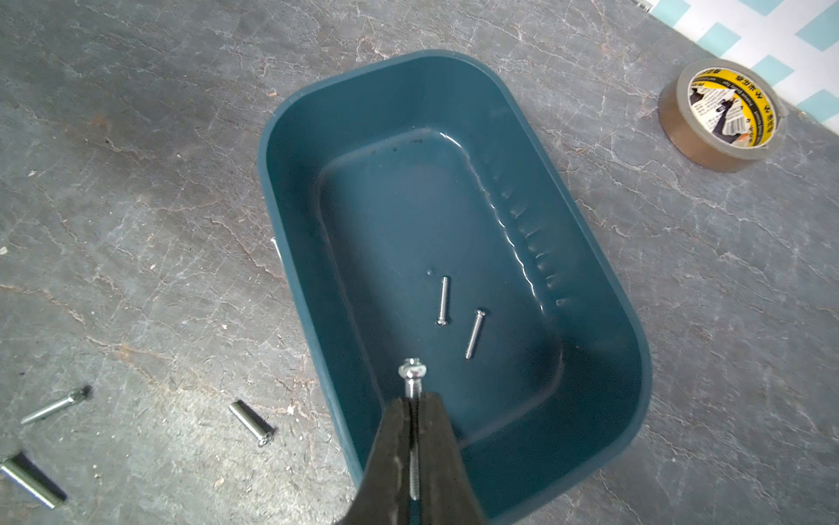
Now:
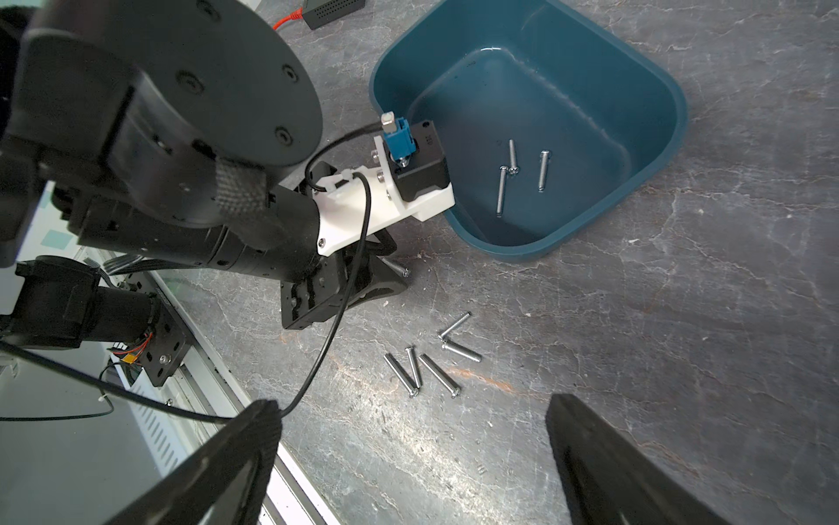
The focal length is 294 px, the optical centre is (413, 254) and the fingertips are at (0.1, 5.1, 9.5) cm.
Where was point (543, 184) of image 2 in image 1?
[471, 355]
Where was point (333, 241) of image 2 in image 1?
out of view
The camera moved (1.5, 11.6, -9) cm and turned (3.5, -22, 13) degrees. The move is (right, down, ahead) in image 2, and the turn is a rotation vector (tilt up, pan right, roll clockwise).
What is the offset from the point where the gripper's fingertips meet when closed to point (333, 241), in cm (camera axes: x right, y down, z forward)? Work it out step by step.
Match in image 1: out of view, so can't triangulate
Estimated depth ≈ 18.9 cm
Right of the camera = (x - centre x) × depth / focal length = (333 - 413) × 18.9 / 294 = -5.1 cm
Down from the camera = (y - centre y) × depth / focal length = (241 - 254) × 18.9 / 294 = -0.8 cm
Offset = (right, down, depth) - fingertips = (-5.1, -0.8, 18.9) - (0.1, 5.1, 9.5) = (-5.2, -5.9, 9.4) cm
Is that point where the fingertips would close? no
